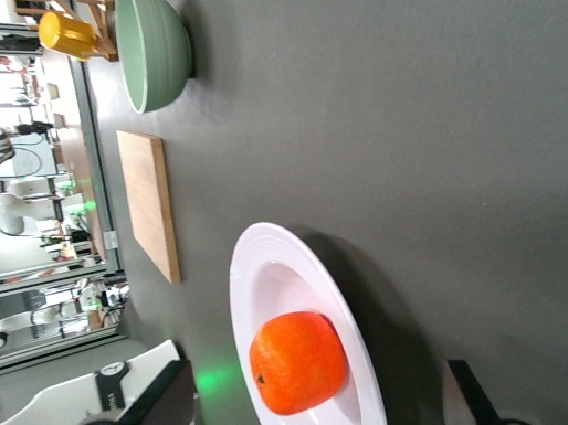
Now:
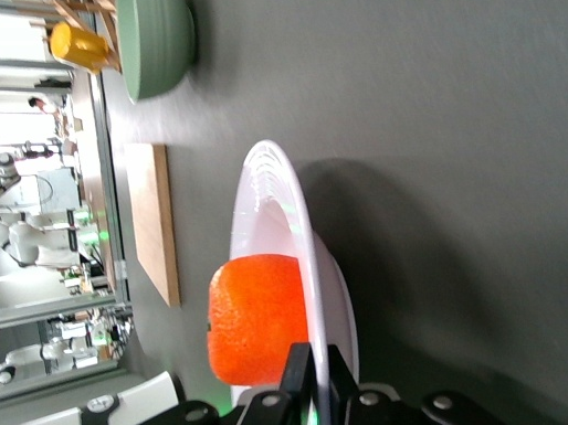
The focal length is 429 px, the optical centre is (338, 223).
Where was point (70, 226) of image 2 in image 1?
[52, 195]
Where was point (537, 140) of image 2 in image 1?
[449, 210]
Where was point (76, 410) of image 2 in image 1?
[90, 374]
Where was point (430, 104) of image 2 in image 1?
[385, 169]
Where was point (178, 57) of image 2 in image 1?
[178, 73]
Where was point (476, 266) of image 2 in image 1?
[415, 282]
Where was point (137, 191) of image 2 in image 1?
[133, 177]
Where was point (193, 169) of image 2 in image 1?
[193, 168]
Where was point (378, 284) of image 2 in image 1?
[351, 286]
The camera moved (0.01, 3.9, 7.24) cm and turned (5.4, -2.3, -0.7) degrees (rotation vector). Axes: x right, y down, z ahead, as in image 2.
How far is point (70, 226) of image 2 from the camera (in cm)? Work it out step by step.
In image 1: (52, 195)
Lens distortion: small
With the camera's turn undone = (52, 195) rotated by (-5.4, 2.3, 0.7) degrees = (77, 232)
Parallax in x = 77 - 70 = 7 px, too small to triangulate
Estimated depth ≈ 235.8 cm
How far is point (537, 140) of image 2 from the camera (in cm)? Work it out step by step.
In image 1: (449, 210)
Lens distortion: small
With the camera's turn undone = (449, 210) rotated by (-5.4, 2.3, 0.7) degrees = (468, 252)
Parallax in y = 252 - 140 = 112 px
Pixels from centre = 252 - 223 = 29 px
Depth = (focal length · move down - pixels from centre · move ahead) / parallax = (429 · 3.9 - 29 · 7.24) / 112 = (1673.1 - 209.96) / 112 = 1463.14 / 112 = 13.1 cm
